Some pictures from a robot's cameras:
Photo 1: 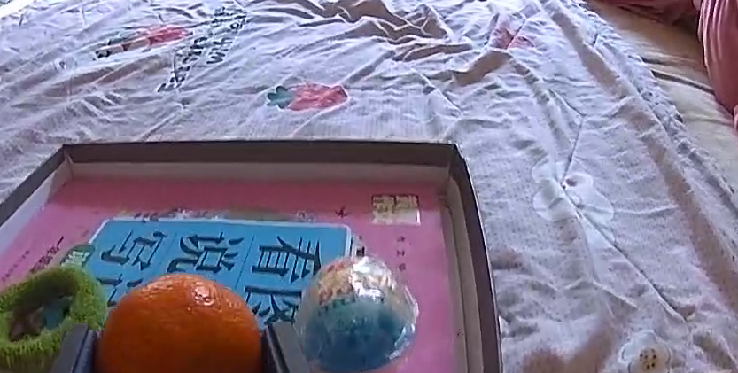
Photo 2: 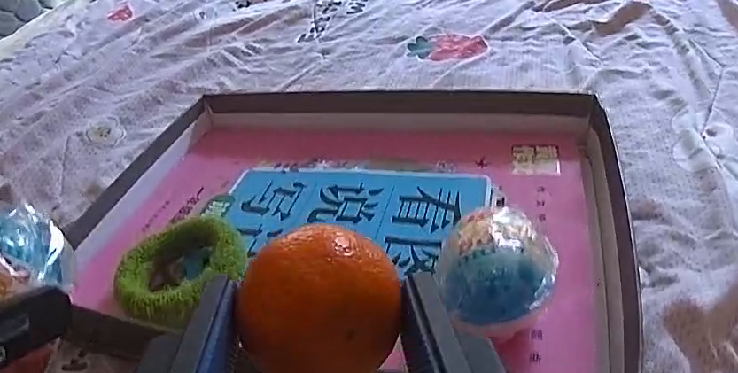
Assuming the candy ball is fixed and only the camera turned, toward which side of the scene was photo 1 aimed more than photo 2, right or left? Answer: right
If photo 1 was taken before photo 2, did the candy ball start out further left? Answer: yes
